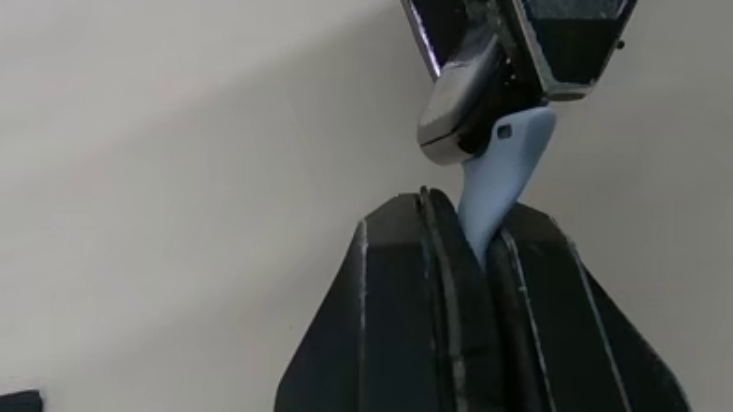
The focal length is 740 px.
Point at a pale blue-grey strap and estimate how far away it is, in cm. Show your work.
Location: (496, 176)
Opposite edges: (463, 235), (529, 109)
Size in pixels = sqrt((529 - 463)^2 + (235 - 109)^2) = 142 px
Actual size: about 1.5 cm
Depth = focal length * actual size / size in pixels = 740 * 1.5 / 142 = 7.8 cm
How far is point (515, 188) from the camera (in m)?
0.079
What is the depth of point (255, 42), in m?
0.196
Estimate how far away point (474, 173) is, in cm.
8.2
